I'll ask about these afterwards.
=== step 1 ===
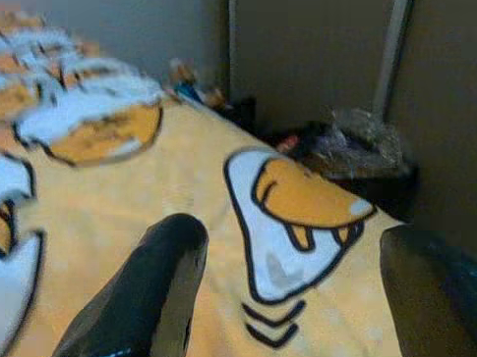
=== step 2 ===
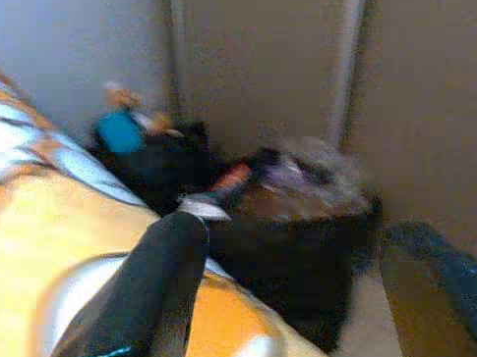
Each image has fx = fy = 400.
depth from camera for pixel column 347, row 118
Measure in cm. 89.8 centimeters
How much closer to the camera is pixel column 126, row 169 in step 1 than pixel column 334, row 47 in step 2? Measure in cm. 51.4 centimeters
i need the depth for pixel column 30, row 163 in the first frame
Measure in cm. 34.9 centimeters
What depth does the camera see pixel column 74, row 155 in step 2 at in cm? 40.3 centimeters
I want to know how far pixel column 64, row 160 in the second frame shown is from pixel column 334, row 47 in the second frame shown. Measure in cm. 64.8 centimeters
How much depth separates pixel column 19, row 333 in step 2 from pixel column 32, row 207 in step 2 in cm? 9.5 centimeters
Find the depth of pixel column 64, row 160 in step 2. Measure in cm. 38.0 centimeters
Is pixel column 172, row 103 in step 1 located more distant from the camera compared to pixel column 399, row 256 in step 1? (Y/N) Y
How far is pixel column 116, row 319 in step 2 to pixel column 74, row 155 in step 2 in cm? 37.3 centimeters
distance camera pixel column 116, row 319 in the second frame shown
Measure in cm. 6.1 centimeters
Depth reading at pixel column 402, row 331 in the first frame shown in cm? 8.9 centimeters
